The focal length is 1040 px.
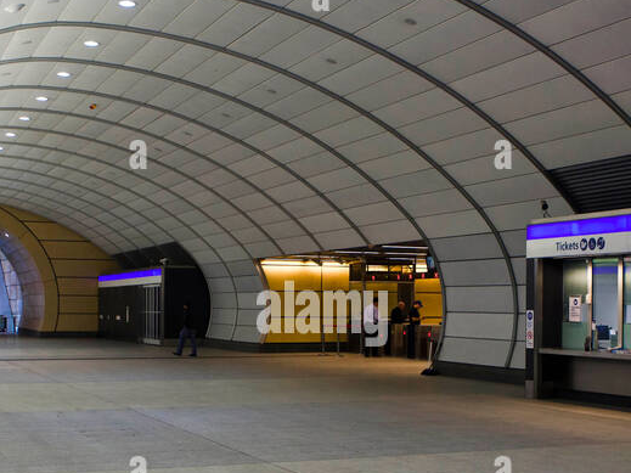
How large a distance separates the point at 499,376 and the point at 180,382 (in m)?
8.15

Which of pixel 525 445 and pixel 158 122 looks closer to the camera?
pixel 525 445

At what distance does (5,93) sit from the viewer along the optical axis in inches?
1162

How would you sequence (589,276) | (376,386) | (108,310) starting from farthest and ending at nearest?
(108,310)
(376,386)
(589,276)

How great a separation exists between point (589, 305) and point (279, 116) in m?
11.0

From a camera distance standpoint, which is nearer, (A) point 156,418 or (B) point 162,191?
(A) point 156,418

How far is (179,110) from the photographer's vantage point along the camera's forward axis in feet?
98.3

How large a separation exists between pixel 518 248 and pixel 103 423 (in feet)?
44.2

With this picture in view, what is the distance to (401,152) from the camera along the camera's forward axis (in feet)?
87.5

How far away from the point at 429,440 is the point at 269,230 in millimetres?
25060

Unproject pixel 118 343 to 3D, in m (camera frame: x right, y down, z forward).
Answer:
(-9.86, 5.38, 52.06)

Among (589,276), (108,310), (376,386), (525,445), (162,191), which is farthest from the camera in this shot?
(108,310)

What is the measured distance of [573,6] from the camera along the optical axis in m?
17.4

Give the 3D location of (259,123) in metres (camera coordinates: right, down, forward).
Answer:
(-1.53, -3.04, 29.26)

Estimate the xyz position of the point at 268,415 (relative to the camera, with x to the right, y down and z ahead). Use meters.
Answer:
(-0.81, 3.07, 17.68)

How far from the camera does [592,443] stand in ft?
46.4

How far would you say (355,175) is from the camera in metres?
29.8

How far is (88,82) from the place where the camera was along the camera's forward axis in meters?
28.4

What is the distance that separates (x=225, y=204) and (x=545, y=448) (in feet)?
86.4

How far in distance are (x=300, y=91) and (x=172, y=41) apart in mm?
3425

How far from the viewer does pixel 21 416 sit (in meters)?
17.2

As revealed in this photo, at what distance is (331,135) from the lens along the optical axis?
91.2 ft

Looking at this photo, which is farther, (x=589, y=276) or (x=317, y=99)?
(x=317, y=99)
